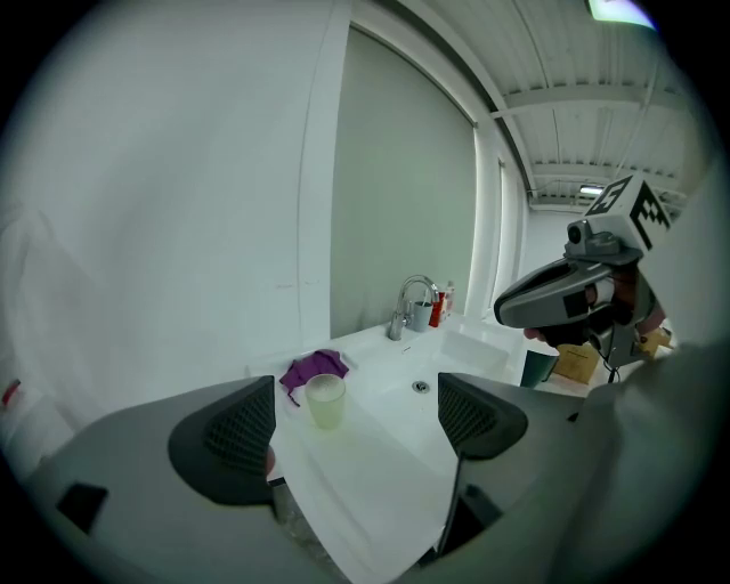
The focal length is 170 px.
**Locate a pale translucent cup with one point.**
324,403

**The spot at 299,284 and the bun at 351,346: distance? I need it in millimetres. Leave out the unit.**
not found

**When you look at this photo, can you tell me which of the two, the spot at 222,359 or the spot at 390,237, is positioned farther away from the camera that took it?**
spot at 390,237

**What's the camera's distance to the spot at 316,308? I need it in millimetres. Leave out the unit.**
506

